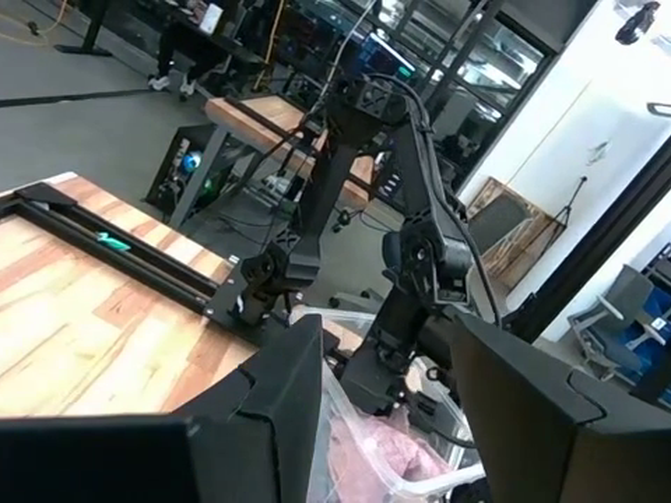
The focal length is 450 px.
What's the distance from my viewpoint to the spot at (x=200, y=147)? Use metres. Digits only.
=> 2.544
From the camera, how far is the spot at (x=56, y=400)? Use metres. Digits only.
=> 0.466
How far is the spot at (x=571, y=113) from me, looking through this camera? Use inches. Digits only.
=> 169.7
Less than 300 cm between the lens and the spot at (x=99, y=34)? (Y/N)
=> N
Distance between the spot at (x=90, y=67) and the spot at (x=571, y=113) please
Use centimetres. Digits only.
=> 449.4
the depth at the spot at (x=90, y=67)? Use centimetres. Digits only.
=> 410.8
